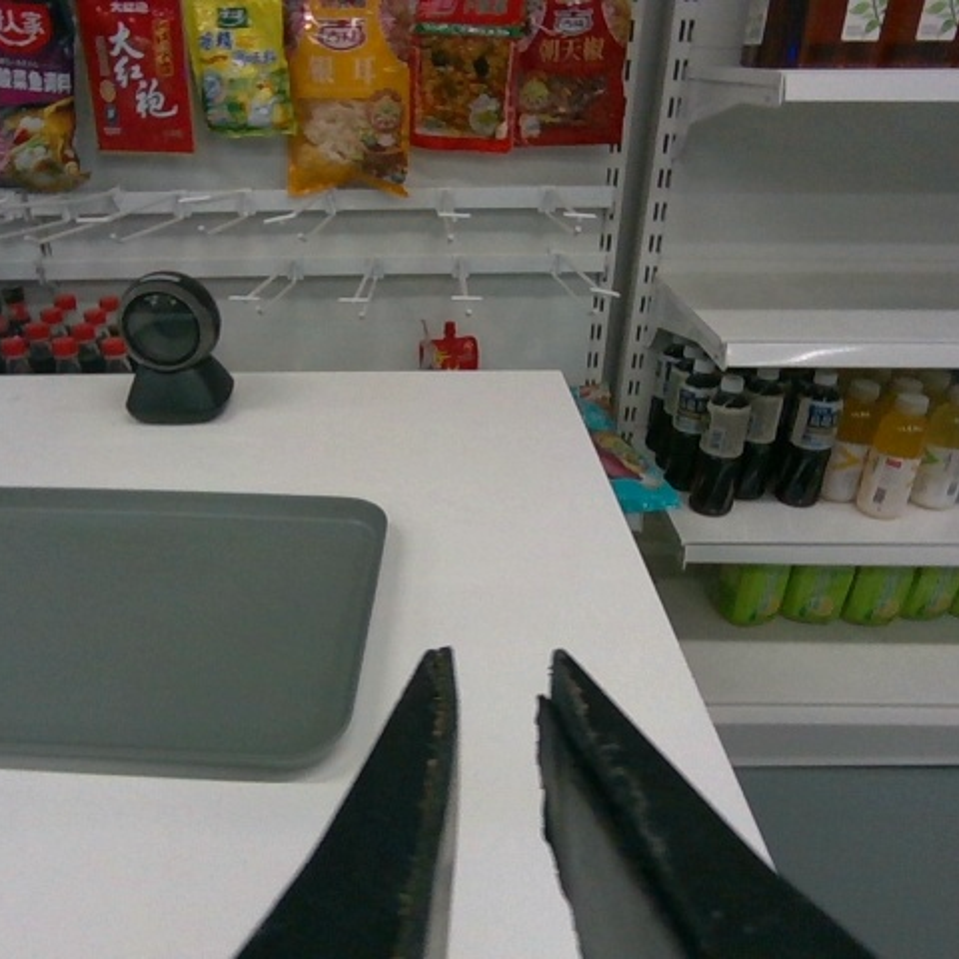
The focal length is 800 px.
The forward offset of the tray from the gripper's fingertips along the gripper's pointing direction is 30.5 cm.
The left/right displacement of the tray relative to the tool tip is 17.5 cm to the left.
